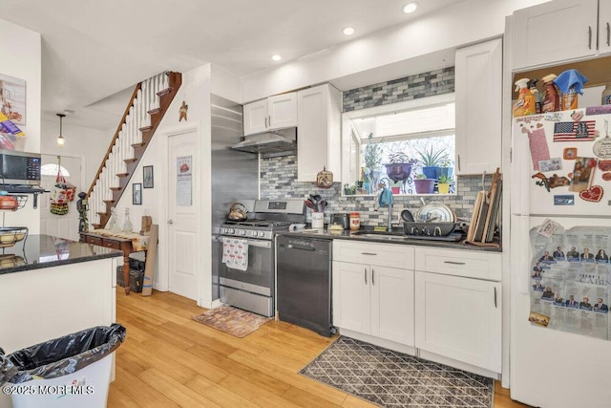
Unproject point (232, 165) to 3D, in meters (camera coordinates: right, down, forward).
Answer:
(-0.90, -0.47, 3.64)

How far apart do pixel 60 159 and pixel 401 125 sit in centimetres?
645

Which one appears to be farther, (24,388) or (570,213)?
(570,213)

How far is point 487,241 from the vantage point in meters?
2.12

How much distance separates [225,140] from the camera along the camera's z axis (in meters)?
3.55

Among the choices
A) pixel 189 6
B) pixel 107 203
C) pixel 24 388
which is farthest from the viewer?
pixel 107 203

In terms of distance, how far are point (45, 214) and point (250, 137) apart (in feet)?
15.7

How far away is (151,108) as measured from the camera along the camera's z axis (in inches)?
159

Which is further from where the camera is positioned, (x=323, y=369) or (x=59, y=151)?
(x=59, y=151)

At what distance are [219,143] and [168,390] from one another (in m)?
2.46

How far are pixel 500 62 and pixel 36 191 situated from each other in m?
3.67

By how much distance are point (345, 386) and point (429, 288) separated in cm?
90

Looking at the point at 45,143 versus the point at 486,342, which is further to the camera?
the point at 45,143

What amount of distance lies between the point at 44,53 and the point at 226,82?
1873 millimetres

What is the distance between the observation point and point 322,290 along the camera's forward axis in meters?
2.67

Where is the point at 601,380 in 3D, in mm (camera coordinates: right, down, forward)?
(1576, 939, 1574)

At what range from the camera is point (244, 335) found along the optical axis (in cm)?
269

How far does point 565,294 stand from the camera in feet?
5.41

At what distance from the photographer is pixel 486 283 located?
6.48 feet

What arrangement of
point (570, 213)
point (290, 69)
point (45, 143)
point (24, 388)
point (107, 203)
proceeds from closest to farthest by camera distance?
point (24, 388), point (570, 213), point (290, 69), point (107, 203), point (45, 143)

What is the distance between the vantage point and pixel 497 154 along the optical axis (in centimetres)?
226

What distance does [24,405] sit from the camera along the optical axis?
1180mm

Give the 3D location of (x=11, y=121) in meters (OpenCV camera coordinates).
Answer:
(-2.45, -0.69, 2.47)
